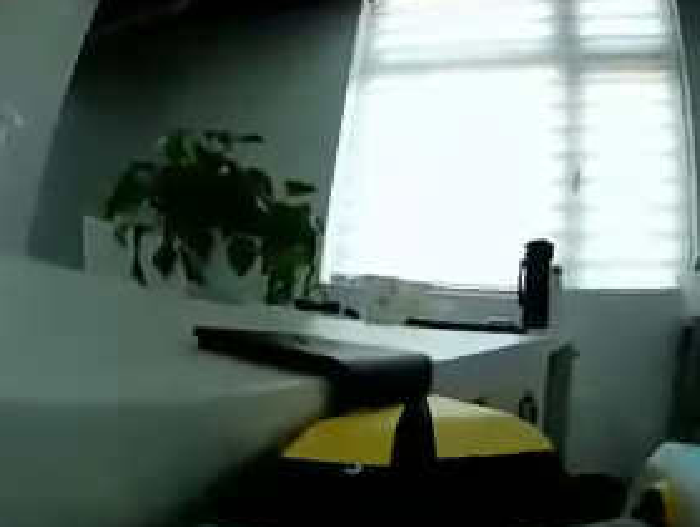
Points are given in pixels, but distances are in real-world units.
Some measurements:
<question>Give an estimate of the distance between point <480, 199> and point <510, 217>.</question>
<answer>~0.17 meters.</answer>
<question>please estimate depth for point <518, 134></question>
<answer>~2.35 meters.</answer>
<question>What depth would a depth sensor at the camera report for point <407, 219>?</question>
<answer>~2.52 meters.</answer>
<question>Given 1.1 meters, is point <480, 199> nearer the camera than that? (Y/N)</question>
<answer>N.</answer>
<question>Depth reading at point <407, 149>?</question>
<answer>~2.58 meters.</answer>
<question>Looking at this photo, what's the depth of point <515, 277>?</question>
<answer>~2.27 meters.</answer>
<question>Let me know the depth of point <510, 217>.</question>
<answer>~2.32 meters.</answer>
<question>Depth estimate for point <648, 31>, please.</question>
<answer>~2.12 meters.</answer>
